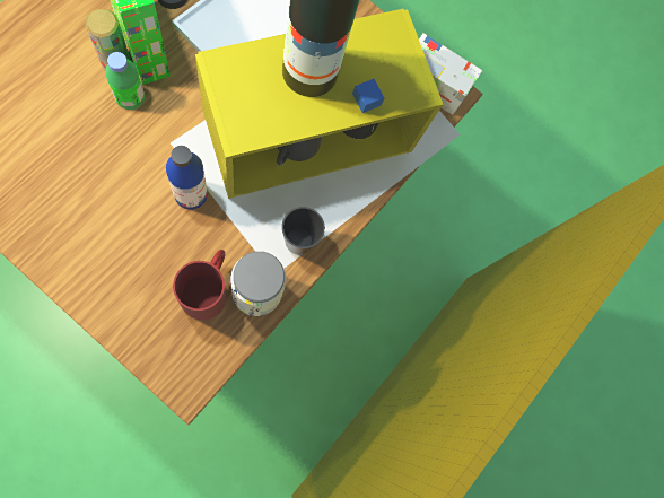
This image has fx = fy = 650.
Let me know whether the bottle at (186, 177) is farther from the camera than 200 cm. Format: JSON

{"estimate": false}

If I drew a straight line from the cup at (303, 229) to the mug at (201, 287), how long would it be, in cm? Format: JSON

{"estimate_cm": 20.4}

What's the z-distance of the spot at (106, 36) from the camera, in cm? Format: JSON

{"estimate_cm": 106.2}

